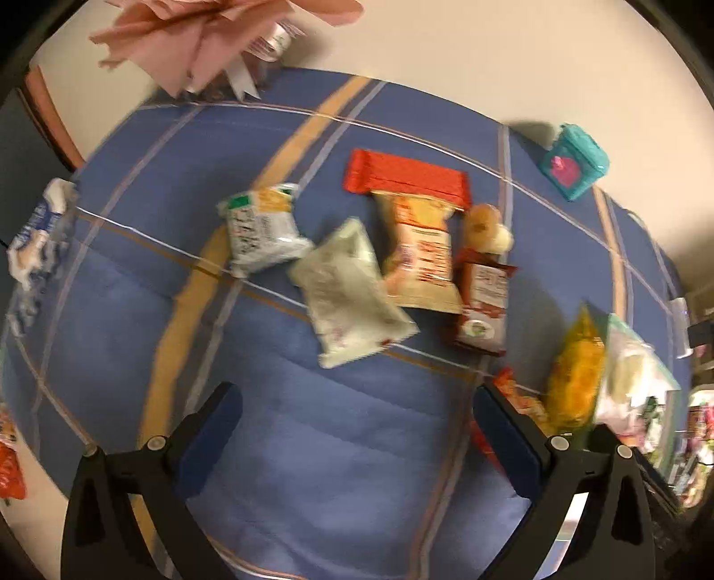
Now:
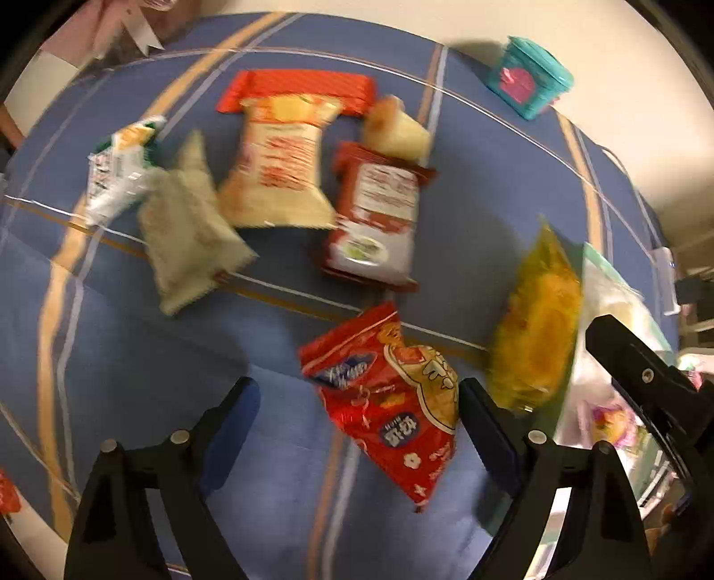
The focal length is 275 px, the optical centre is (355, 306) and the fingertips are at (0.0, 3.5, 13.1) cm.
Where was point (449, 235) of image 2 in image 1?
[520, 314]
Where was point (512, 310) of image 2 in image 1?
[560, 367]
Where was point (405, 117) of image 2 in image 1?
[502, 226]
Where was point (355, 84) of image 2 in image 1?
[454, 181]
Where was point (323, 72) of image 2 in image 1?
[425, 165]
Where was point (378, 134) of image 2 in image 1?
[479, 237]
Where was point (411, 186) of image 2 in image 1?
[503, 281]
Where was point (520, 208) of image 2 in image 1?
[564, 287]
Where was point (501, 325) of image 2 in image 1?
[552, 377]
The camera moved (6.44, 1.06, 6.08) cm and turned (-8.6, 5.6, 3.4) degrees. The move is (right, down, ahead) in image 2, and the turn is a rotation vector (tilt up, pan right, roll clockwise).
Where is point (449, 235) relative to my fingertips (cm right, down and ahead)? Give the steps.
In image 1: (520, 314)
Lens distortion: too large to triangulate
Estimated depth ≈ 15.9 cm
Right of the camera ≈ 5.8 cm
Down from the camera ≈ -4.4 cm
Offset = (right, down, depth) - fingertips = (5.8, -4.4, 15.9) - (0.0, 3.5, 13.1) = (5.8, -7.9, 2.8) cm
Would the fingertips close on that exact spot? no
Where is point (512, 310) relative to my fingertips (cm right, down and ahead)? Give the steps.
In image 1: (560, 367)
Lens distortion: too large to triangulate
Estimated depth ≈ 13.8 cm
Right of the camera ≈ 8.9 cm
Down from the camera ≈ 0.2 cm
Offset = (right, down, depth) - fingertips = (8.9, 0.2, 13.8) - (0.0, 3.5, 13.1) = (8.9, -3.3, 0.7) cm
Would the fingertips close on that exact spot? no
